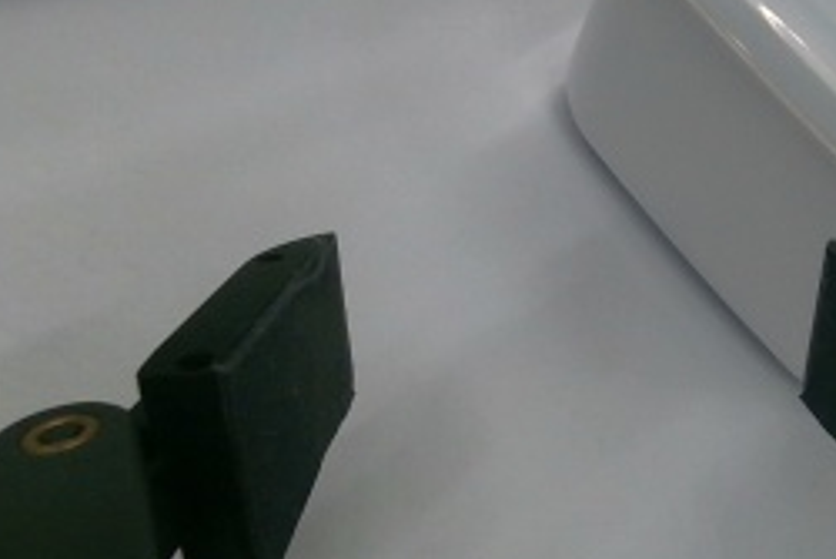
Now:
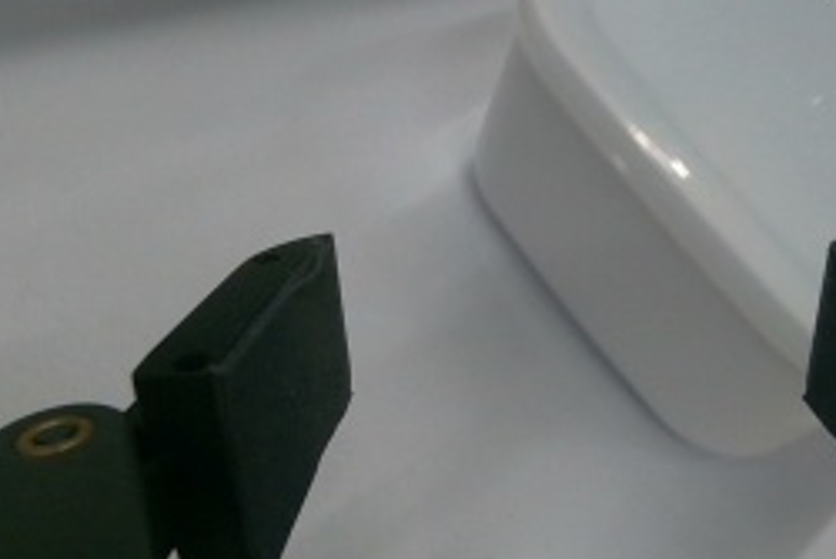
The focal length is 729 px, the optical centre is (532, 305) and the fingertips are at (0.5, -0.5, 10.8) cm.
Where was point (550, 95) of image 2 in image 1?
out of view
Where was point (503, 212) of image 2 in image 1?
[599, 144]
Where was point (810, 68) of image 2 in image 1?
out of view
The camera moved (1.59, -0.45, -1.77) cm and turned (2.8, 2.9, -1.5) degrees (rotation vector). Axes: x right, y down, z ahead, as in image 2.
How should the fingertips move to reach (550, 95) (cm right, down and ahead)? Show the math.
Same point in image 1: out of view, so can't triangulate
Depth ≈ 15.6 cm
Right of the camera = (x − centre x) × depth / focal length = (550 − 532) × 15.6 / 729 = 0.4 cm
Down from the camera = (y − centre y) × depth / focal length = (95 − 305) × 15.6 / 729 = -4.5 cm
Offset = (right, down, depth) − fingertips = (0.4, -4.5, 15.6) − (0.5, -0.5, 10.8) = (-0.1, -4.0, 4.8) cm
Is that point where the fingertips would close? no
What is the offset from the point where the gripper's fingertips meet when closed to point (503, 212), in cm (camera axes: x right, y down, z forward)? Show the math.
Same point in image 1: (599, 144)
Lens distortion: small
Corrected for the turn = (599, 144) rotated by (-2.8, -2.9, 1.5) degrees = (565, 183)
Disparity in x = 565 − 503 = 62 px
Pixels from centre = 565 − 532 = 33 px
Depth = (focal length × move right − pixels from centre × move ahead) / disparity = (729 × 1.59 − 33 × (-1.77)) / 62 = (1159.11 − (-58.41)) / 62 = 1217.52 / 62 = 19.6 cm
Right of the camera = (x − centre x) × depth / focal length = (503 − 532) × 19.6 / 729 = -0.8 cm
Down from the camera = (y − centre y) × depth / focal length = (212 − 305) × 19.6 / 729 = -2.5 cm
Offset = (right, down, depth) − fingertips = (-0.8, -2.5, 19.6) − (0.5, -0.5, 10.8) = (-1.3, -2.0, 8.8) cm
Is that point where the fingertips would close? no
